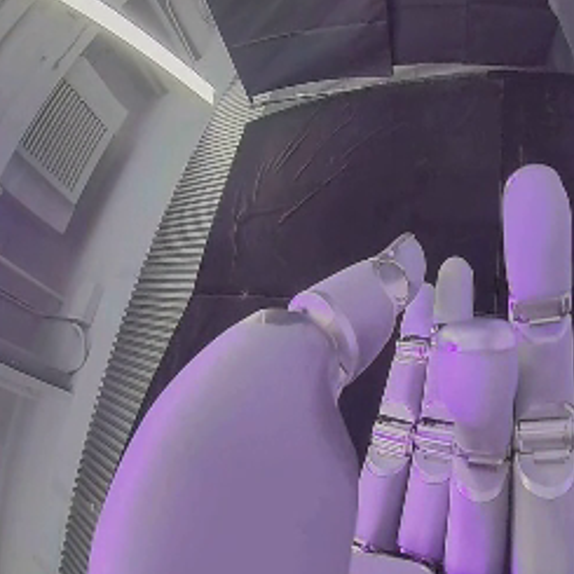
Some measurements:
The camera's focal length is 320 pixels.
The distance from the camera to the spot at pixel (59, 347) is 1.7 meters.
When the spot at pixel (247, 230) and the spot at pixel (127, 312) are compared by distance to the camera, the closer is the spot at pixel (247, 230).
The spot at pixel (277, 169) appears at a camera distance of 1.2 meters.
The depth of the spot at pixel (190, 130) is 1.8 meters.
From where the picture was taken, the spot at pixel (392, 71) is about 1.1 meters away.
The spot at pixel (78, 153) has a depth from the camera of 1.7 meters.
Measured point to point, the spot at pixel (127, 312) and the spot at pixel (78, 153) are 1.0 meters apart.
